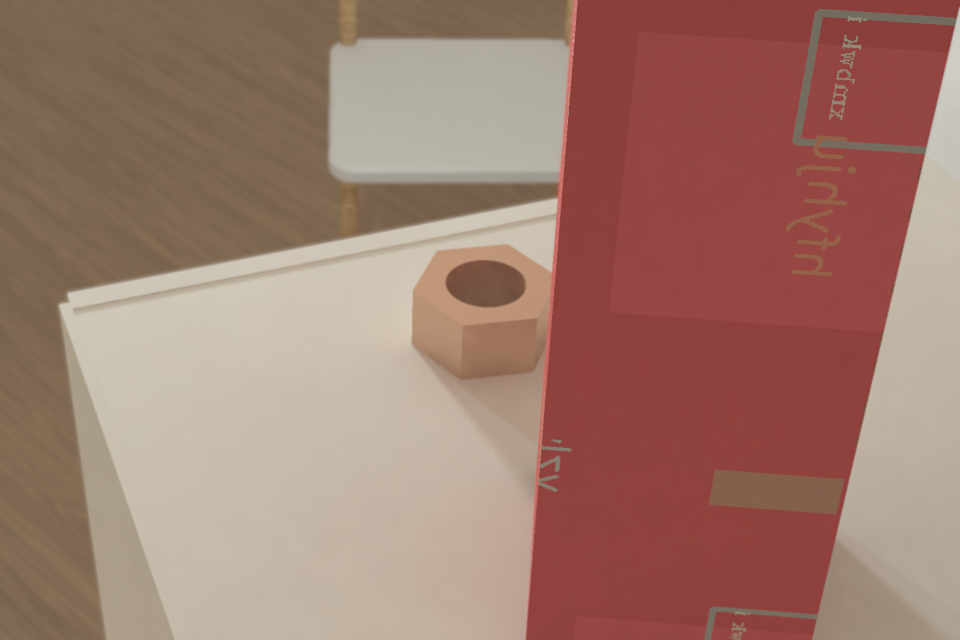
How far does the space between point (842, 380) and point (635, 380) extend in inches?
1.70

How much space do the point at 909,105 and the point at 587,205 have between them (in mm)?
64

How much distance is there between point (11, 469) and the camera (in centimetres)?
259.6

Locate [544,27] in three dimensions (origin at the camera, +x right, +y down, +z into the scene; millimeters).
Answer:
(150, -681, 3867)

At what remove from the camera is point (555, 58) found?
2.78 metres

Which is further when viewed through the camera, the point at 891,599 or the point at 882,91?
the point at 891,599

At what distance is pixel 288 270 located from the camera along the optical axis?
531 millimetres

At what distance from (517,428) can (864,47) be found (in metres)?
0.20

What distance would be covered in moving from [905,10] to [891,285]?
6.1 cm

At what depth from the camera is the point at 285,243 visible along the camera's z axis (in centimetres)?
312.1

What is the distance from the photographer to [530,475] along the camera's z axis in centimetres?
45.8

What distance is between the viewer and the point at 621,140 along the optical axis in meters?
0.32

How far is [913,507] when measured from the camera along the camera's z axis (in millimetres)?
454

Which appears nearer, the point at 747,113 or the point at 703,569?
the point at 747,113

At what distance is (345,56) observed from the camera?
275.4 centimetres

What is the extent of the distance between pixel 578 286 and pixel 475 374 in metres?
0.15

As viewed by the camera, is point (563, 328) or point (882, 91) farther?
point (563, 328)

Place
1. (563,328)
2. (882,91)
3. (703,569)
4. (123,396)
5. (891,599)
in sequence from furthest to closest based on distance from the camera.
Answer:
(123,396)
(891,599)
(703,569)
(563,328)
(882,91)

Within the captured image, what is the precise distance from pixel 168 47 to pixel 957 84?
281.7 cm

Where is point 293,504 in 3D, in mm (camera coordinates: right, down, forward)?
(-50, 49, 445)

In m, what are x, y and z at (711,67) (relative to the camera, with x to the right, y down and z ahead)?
(0.043, -0.047, 0.307)

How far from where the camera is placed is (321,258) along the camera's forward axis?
53.6 centimetres

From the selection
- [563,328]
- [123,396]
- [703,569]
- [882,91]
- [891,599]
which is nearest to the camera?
[882,91]
